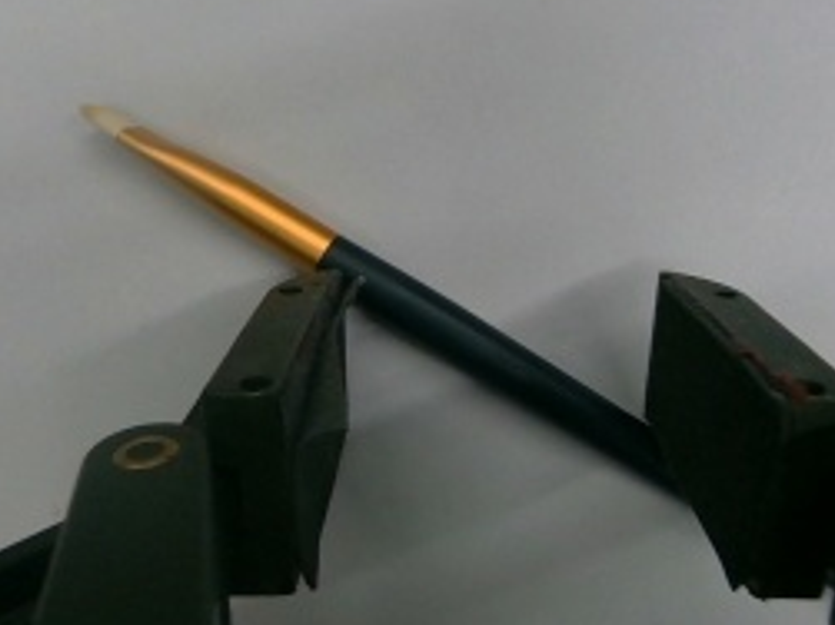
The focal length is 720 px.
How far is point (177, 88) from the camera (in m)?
0.114
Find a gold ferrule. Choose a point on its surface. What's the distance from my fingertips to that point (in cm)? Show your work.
Where the fingertips would meet: at (495, 341), depth ≈ 11.4 cm
Gold ferrule: at (234, 194), depth ≈ 10.8 cm
Ahead = object depth - fingertip depth = 10.8 - 11.4 = -0.6 cm
Right of the fingertips ≈ -3.9 cm
Down from the fingertips ≈ -2.2 cm
Total distance = √(ahead² + right² + down²) = √((-0.6)² + (-3.9)² + (-2.2)²) = 4.5 cm
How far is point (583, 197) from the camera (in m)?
0.114
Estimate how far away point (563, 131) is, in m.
0.115
